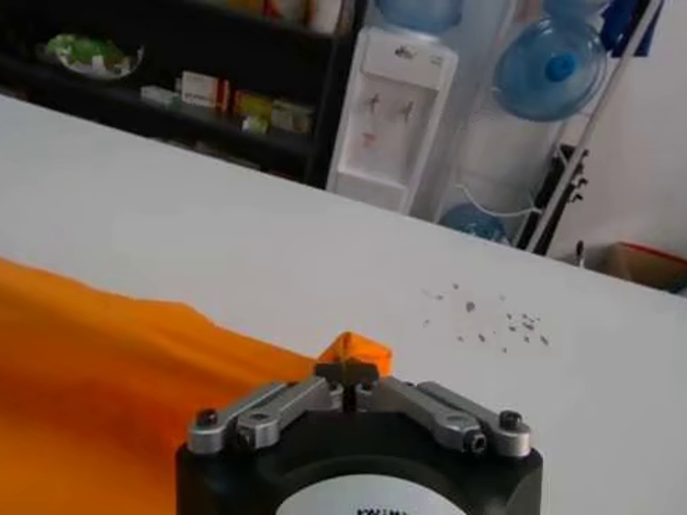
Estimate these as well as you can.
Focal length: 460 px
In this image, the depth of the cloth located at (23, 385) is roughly 26 cm.
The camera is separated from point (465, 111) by 170 cm.
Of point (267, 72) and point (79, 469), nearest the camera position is point (79, 469).
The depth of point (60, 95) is 200 cm.
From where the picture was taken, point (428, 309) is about 42 cm away.
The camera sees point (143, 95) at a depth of 170 cm.
